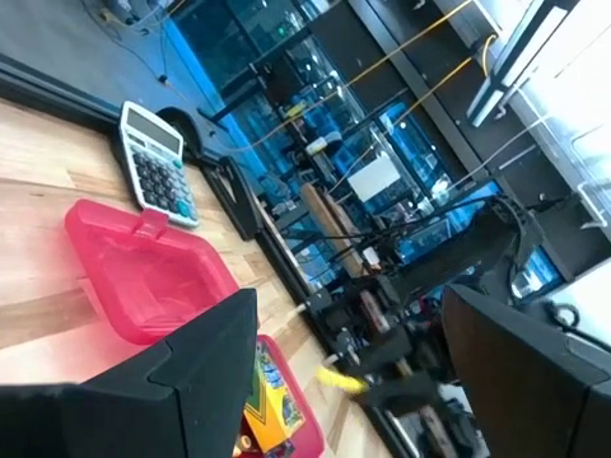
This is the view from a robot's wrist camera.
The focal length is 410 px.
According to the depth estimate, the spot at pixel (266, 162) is 3.81 metres from the camera.
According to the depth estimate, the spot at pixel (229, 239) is 0.67 metres from the camera.
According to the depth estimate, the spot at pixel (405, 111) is 3.78 metres from the camera.
